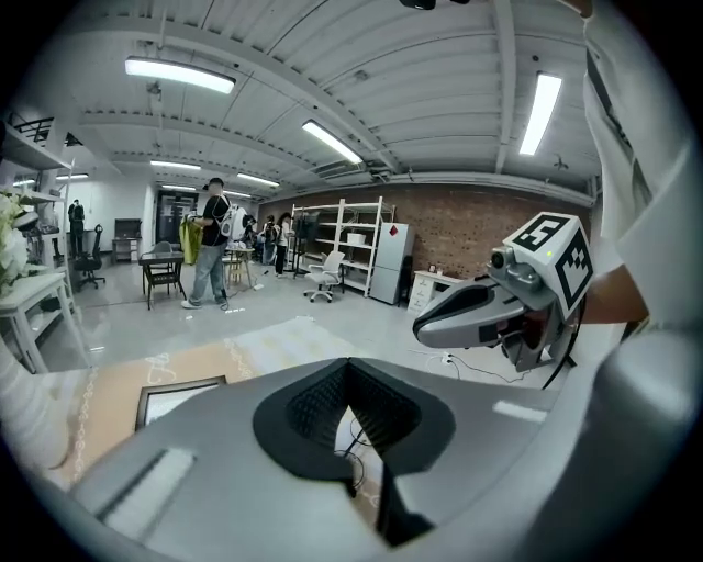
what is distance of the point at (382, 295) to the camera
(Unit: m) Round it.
3.1 m
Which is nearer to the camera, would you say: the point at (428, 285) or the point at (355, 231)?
the point at (428, 285)
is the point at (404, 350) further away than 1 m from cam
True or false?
true
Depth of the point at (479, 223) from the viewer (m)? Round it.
2.4 m
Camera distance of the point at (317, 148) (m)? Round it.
2.9 m
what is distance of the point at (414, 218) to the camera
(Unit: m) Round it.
3.2 m
